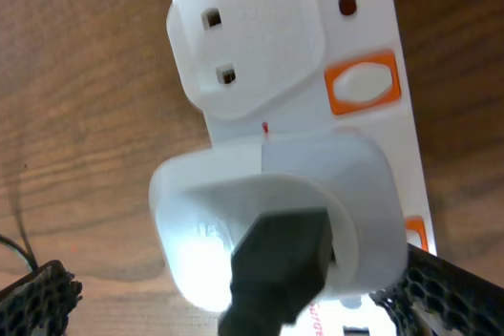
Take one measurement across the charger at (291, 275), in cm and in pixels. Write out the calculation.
Physical span ≈ 1.6 cm
Edges: (232, 264), (324, 282)
Apparent span = √((324 - 232)² + (282 - 264)²) = 94 px
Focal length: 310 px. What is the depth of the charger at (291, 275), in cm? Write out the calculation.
Depth = focal length · physical span / apparent span = 310 · 1.6 / 94 = 5.3 cm
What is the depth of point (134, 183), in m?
0.159
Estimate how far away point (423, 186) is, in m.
0.098
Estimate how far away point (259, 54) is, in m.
0.096
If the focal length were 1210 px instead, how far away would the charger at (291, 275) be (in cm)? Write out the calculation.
Depth = focal length · physical span / apparent span = 1210 · 1.6 / 94 = 20.6 cm
